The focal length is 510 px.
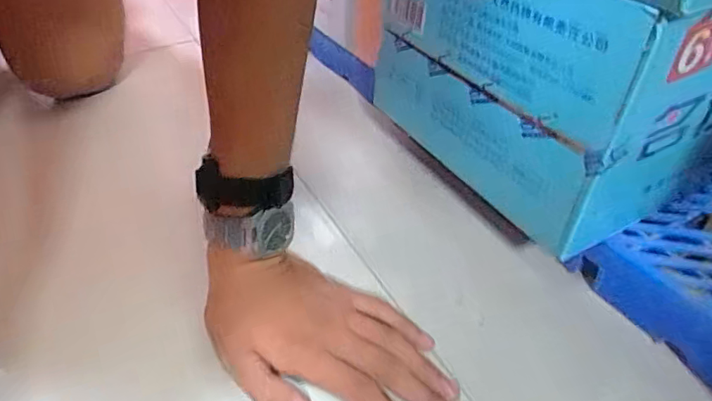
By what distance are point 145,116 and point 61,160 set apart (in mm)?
114

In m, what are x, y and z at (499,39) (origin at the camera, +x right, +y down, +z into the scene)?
(0.091, -0.103, 0.327)

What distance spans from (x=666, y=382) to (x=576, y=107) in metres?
0.20

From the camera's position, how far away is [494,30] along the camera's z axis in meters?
0.33

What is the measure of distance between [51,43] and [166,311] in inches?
14.80

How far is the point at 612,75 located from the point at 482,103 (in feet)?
0.33

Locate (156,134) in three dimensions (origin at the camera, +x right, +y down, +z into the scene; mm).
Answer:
(-228, -76, 568)

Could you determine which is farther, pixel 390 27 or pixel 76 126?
pixel 76 126

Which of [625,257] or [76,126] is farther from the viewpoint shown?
[76,126]

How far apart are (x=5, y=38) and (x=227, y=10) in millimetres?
409

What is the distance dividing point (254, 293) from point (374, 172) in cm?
19.8

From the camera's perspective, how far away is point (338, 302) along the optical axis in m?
0.36

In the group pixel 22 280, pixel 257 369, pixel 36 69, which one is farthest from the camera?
pixel 36 69

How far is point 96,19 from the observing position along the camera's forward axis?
569mm

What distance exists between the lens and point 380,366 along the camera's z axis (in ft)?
1.09

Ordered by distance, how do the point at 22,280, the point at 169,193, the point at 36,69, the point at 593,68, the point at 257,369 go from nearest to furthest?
1. the point at 593,68
2. the point at 257,369
3. the point at 22,280
4. the point at 169,193
5. the point at 36,69

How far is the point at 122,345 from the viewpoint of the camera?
1.181 ft

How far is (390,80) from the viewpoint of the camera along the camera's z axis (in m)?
0.45

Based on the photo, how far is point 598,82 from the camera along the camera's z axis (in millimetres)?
276

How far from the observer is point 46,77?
1.846ft

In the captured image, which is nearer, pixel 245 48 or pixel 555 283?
pixel 245 48

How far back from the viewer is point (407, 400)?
12.60 inches

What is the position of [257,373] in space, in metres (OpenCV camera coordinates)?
(-0.062, 0.107, 0.319)
